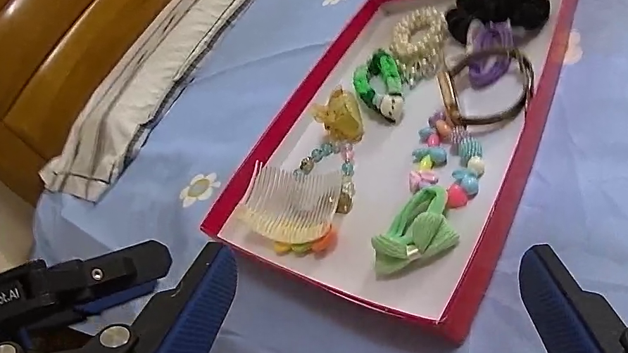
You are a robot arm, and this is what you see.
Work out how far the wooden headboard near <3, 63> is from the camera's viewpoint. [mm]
around 731mm
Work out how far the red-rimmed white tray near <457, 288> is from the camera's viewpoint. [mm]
around 166mm
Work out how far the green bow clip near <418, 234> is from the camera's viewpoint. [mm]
around 210mm
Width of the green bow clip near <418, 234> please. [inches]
around 1.5in
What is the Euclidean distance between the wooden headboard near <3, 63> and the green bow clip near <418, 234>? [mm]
around 1053mm
